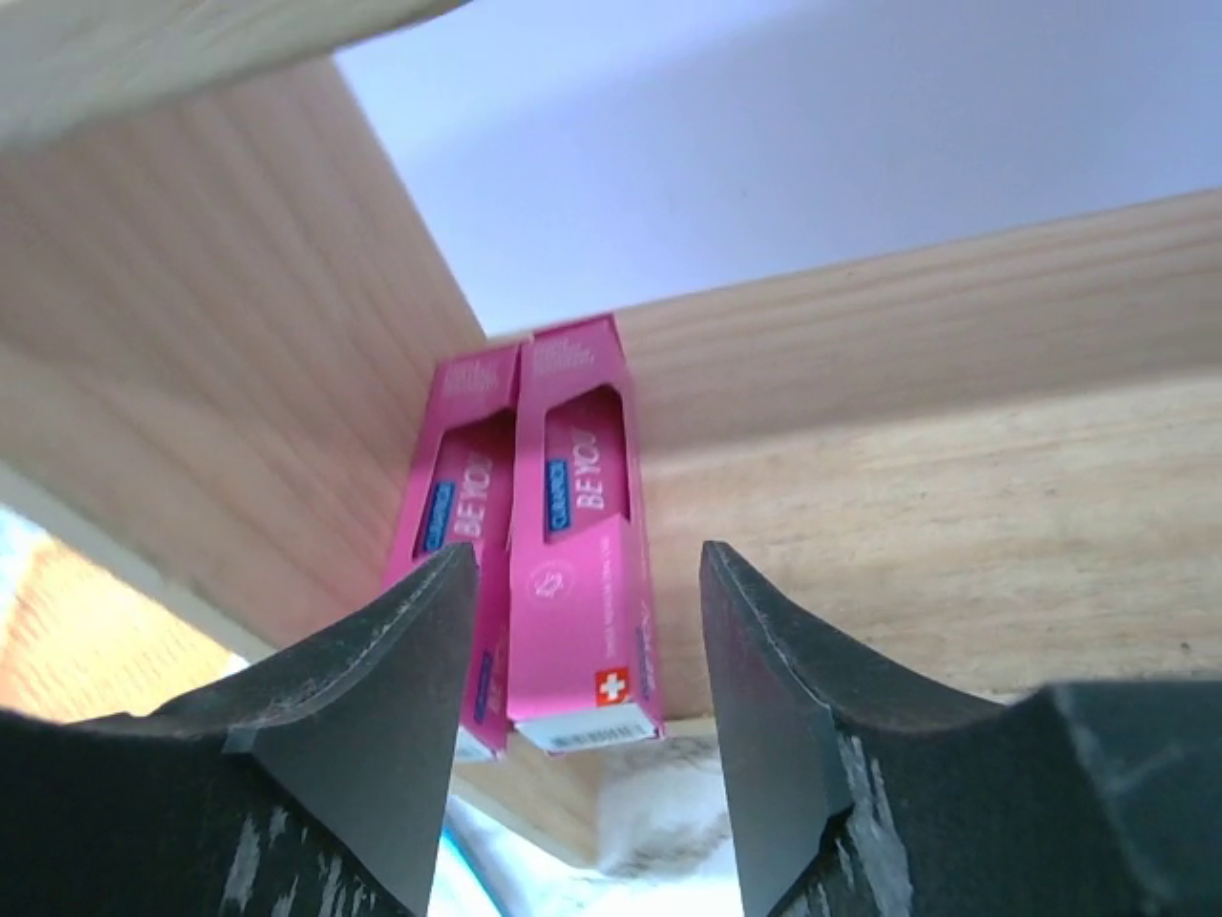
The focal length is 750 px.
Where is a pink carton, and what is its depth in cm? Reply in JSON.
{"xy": [583, 660], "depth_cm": 21.3}
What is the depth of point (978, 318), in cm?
29.1
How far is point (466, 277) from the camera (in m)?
0.545
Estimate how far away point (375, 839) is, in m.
0.088
